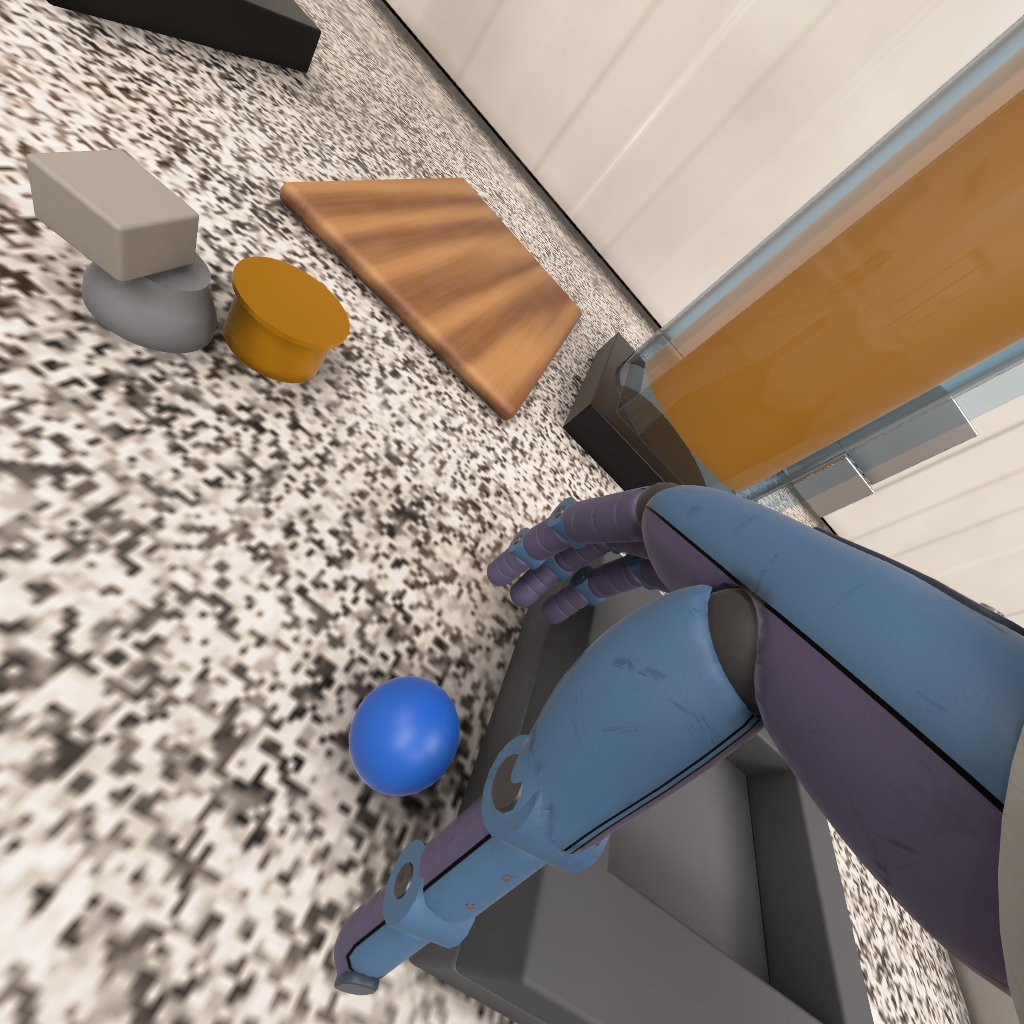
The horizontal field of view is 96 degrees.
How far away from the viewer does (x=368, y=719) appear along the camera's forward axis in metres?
0.172

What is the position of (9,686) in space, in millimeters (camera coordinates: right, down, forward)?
(-150, 52, 137)

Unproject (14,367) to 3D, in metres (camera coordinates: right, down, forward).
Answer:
(-0.194, -0.056, 0.178)

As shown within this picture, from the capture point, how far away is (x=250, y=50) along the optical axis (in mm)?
417

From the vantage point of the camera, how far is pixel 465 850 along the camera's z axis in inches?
3.91

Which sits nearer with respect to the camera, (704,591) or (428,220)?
(704,591)

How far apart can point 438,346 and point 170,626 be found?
274 millimetres

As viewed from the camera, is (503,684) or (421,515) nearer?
(503,684)

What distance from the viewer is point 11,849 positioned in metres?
0.123

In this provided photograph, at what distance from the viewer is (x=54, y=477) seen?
0.169 meters

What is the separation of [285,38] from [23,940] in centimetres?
65.2

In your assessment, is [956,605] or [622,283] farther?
[622,283]

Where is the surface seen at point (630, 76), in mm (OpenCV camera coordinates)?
(198, -729, 766)

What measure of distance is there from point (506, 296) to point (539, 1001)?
20.55 inches

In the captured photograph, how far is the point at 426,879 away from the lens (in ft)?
0.339

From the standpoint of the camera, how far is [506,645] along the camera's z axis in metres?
0.273

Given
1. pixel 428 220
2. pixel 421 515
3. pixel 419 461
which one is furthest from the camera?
pixel 428 220

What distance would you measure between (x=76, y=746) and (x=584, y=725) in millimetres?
159

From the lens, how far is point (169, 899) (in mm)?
136

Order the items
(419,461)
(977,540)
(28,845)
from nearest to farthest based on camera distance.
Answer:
1. (28,845)
2. (419,461)
3. (977,540)

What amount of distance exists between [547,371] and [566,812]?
478 mm

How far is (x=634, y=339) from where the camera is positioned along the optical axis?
0.848 m

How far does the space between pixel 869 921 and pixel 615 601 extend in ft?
1.329
